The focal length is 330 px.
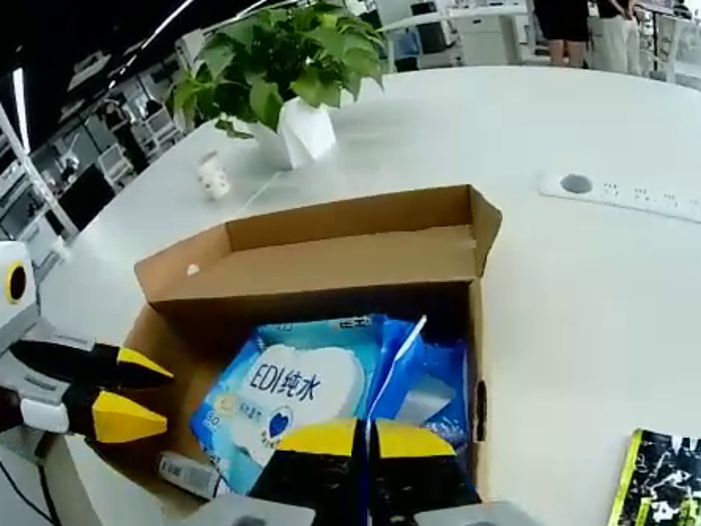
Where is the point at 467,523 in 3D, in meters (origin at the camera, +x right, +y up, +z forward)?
(0.022, -0.051, 0.048)

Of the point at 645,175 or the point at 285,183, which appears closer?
the point at 645,175

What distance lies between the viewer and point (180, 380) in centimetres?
29.1

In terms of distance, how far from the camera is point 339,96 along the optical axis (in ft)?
1.670

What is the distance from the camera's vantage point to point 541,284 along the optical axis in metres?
0.257

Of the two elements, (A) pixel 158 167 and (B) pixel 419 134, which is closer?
(B) pixel 419 134

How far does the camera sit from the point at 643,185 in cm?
28.3

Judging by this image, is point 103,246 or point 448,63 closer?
point 103,246

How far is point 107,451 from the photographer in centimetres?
19.1

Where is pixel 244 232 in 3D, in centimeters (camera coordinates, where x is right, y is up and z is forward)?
(-13.1, 3.8, 39.7)

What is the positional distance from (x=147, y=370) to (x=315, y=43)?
1.633 ft

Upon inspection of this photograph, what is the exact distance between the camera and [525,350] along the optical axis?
0.730 feet

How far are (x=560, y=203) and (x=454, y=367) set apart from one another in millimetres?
254

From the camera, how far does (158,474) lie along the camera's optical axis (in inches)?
8.15

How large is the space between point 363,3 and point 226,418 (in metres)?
5.922

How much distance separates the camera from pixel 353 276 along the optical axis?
0.730 ft

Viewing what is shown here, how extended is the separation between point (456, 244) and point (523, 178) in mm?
198
